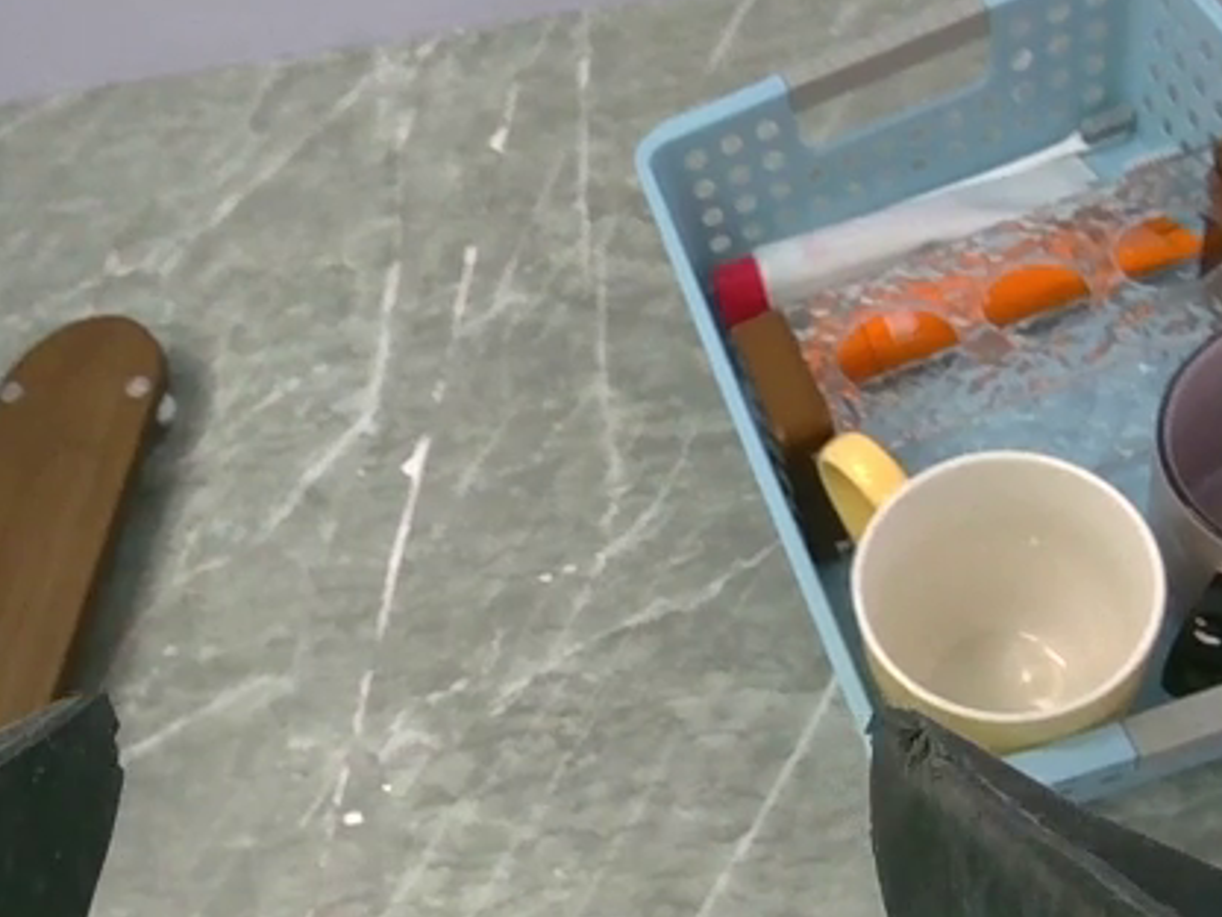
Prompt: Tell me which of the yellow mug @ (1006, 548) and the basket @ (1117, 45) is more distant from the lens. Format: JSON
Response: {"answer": "basket"}

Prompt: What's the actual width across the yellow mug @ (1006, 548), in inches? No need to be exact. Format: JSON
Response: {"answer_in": 3}

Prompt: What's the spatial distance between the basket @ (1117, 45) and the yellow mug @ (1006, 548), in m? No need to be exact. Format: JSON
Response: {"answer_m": 0.26}

